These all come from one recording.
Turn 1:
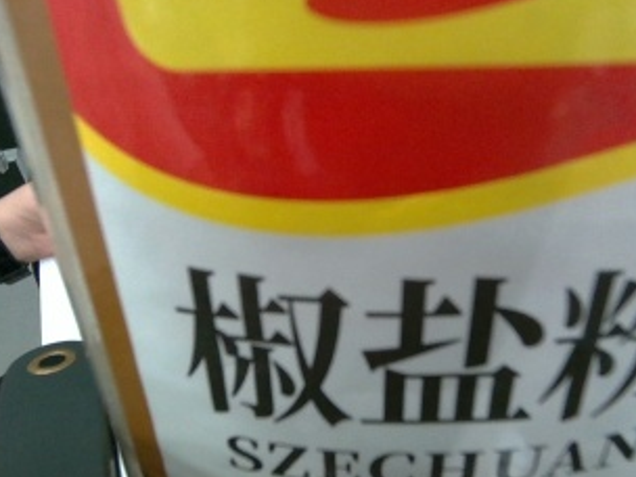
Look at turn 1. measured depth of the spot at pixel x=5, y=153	1.6 metres
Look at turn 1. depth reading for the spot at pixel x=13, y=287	1.6 metres
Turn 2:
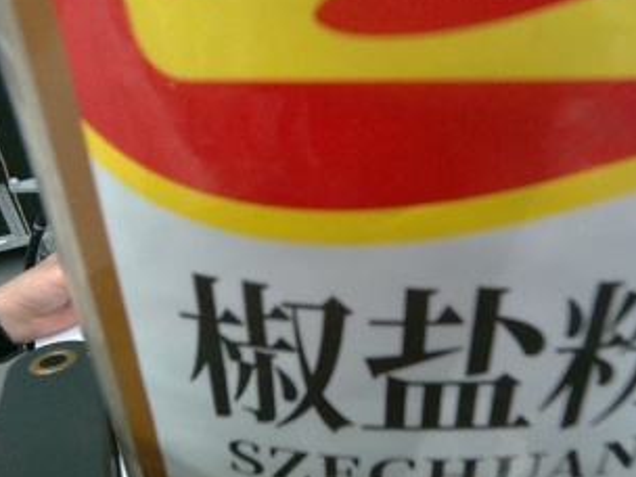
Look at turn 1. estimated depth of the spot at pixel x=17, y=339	1.4 metres
